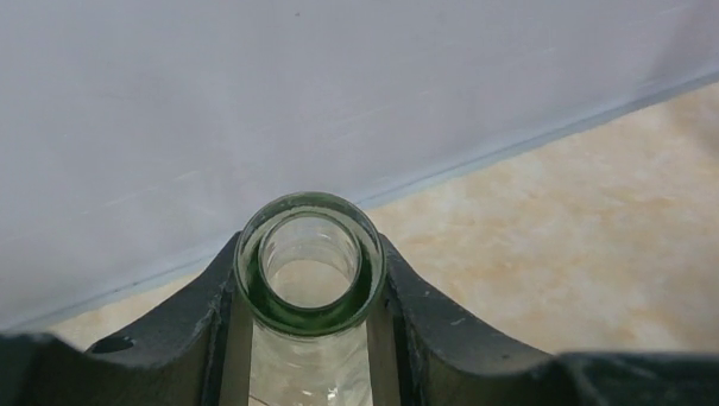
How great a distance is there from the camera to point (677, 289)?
1.256 feet

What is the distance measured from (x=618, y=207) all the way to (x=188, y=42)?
34.1 cm

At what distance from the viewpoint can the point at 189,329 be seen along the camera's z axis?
0.262 feet

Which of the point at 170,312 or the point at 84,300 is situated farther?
the point at 84,300

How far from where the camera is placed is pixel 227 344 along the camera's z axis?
0.088m

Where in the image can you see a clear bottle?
(309, 321)

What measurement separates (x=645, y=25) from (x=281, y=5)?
299 millimetres

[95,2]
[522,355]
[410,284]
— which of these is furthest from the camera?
[95,2]

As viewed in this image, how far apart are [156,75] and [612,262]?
339mm

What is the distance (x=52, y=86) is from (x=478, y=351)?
10.14 inches

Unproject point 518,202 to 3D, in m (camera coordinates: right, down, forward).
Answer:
(0.125, -0.001, 0.422)

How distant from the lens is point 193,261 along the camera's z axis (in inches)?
15.93

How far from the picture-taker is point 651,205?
416 millimetres

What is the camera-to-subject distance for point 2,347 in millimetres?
32

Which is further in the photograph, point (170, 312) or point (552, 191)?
point (552, 191)

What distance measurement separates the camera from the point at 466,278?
1.281ft

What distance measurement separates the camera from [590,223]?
410mm

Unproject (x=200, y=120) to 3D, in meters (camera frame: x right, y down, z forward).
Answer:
(-0.098, -0.051, 0.305)
